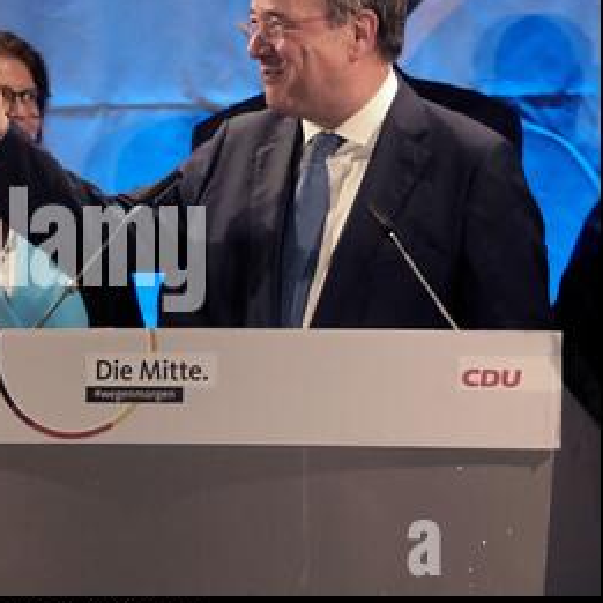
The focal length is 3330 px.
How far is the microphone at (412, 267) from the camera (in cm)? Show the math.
Edges: (373, 206), (457, 330)
True size across the view ≈ 36.4 cm
Size in the image = √((457 - 373)² + (330 - 206)²) = 150 px
Depth = focal length × true size / size in the image = 3330 × 36.4 / 150 = 808.1 cm
